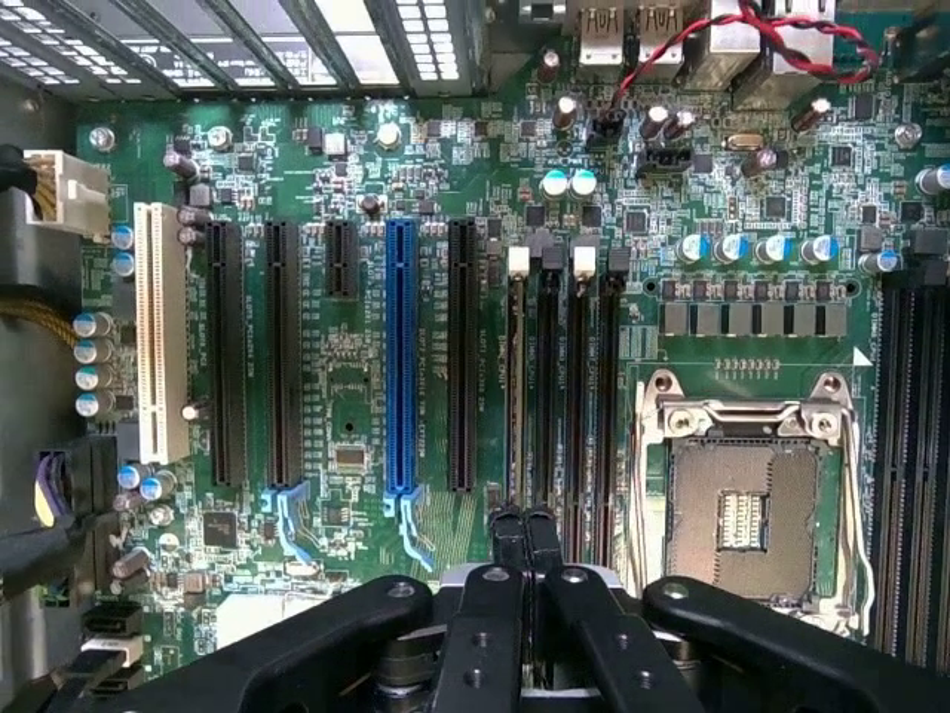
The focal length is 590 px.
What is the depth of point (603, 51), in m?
0.176
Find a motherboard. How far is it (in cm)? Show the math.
Pixel: (404, 318)
Edges: (83, 379), (879, 337)
Apparent size = √((879 − 83)² + (379 − 337)²) = 797 px
True size ≈ 26.8 cm
Distance from the camera = focal length × true size / apparent size = 590 × 26.8 / 797 = 19.8 cm
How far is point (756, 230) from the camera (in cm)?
19.2
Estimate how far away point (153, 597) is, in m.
0.211
